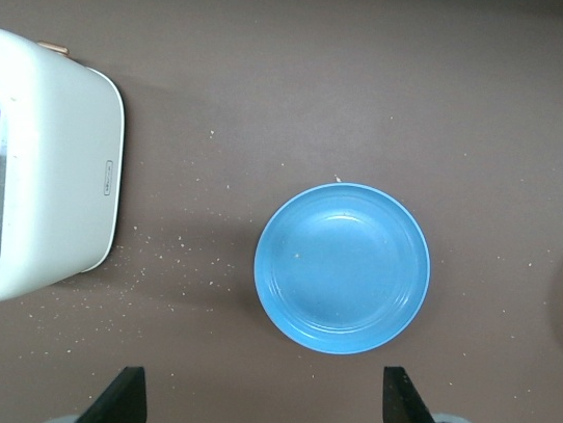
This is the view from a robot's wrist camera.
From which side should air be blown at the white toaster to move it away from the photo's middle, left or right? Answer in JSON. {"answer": "right"}
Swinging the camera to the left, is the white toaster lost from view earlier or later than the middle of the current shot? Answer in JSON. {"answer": "later"}
